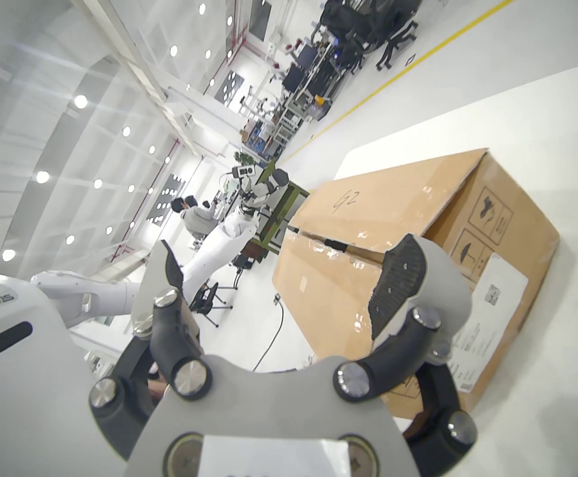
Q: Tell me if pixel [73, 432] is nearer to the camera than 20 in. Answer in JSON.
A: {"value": true}
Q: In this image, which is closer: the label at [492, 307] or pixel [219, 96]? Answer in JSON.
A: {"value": "label at [492, 307]"}
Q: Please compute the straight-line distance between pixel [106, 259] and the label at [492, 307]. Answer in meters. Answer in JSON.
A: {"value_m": 7.144}
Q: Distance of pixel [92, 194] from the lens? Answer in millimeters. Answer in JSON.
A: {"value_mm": 4493}
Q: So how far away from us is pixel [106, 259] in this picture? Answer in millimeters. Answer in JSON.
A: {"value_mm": 5574}
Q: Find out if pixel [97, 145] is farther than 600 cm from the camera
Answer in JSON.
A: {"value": false}
